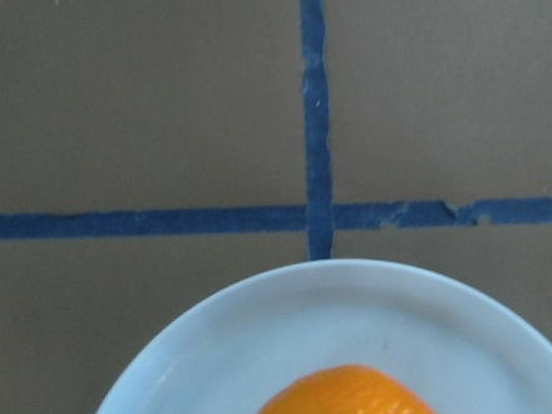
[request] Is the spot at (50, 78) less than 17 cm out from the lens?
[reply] no
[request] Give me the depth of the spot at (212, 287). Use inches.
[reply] 8.7 in
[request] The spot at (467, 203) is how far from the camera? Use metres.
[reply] 0.214 m
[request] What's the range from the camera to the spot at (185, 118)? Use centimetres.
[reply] 23.2 cm
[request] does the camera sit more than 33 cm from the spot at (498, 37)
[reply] no
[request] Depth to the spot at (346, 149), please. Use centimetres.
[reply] 22.3 cm
